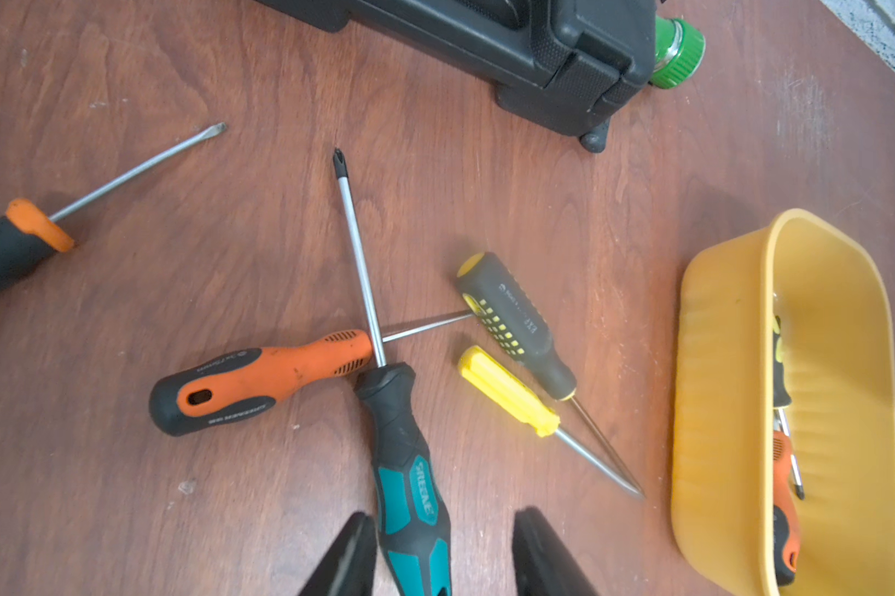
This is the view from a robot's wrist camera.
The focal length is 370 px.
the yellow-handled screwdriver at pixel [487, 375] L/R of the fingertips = right
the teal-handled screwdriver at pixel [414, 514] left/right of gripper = left
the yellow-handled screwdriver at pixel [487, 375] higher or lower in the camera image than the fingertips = higher
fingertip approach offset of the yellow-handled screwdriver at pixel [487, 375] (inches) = 4
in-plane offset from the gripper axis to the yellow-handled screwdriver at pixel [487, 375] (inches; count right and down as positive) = [1, 1]
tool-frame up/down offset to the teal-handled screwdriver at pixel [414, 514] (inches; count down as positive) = 2
